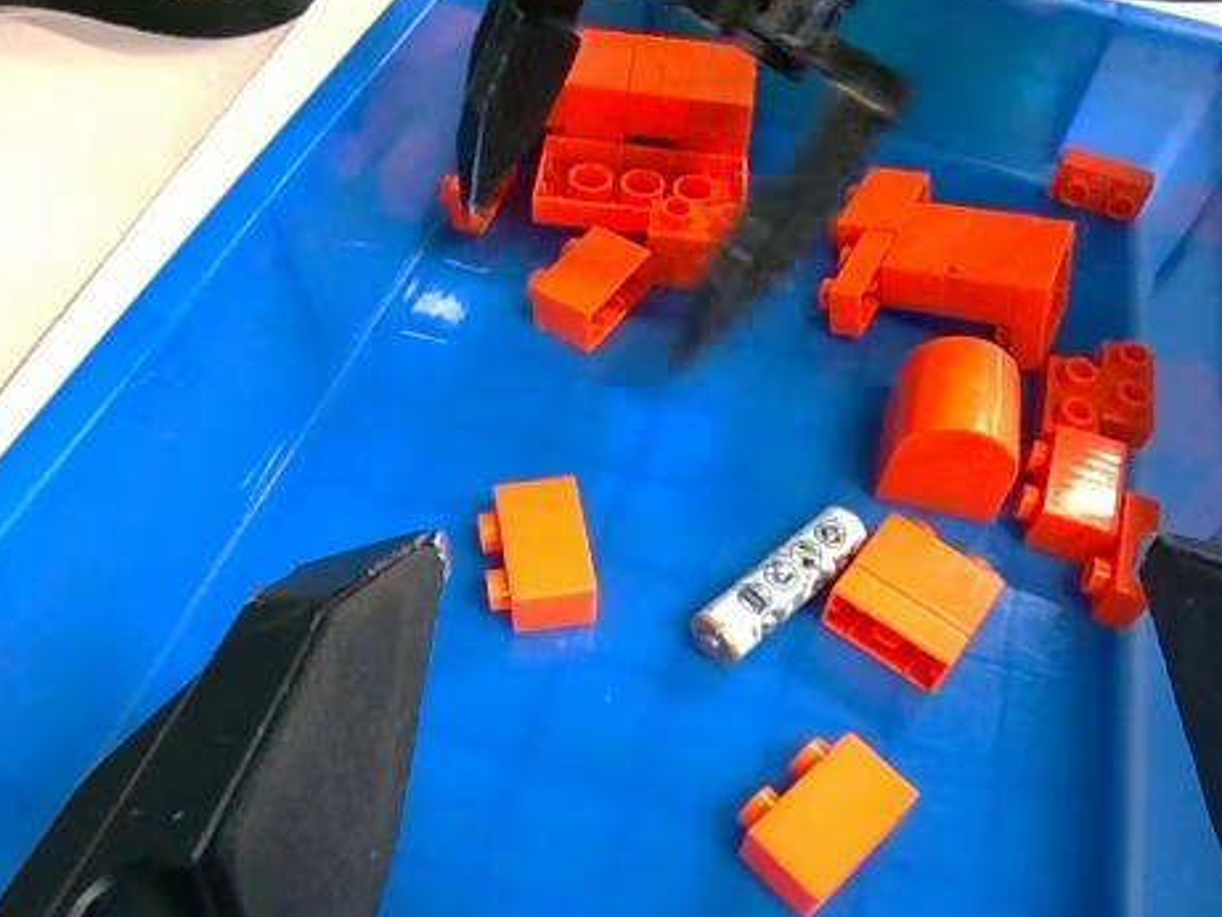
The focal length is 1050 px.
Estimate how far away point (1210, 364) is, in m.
0.247
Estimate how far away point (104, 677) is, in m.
0.196
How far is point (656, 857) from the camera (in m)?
0.200
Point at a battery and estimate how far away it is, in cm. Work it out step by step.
Position in the image: (777, 587)
Edge pixels: (703, 650), (857, 516)
Span in the image = sqrt((857 - 703)^2 + (650 - 516)^2) = 204 px
Actual span ≈ 4.6 cm
Depth = focal length * actual span / span in the image = 1050 * 4.6 / 204 = 23.7 cm
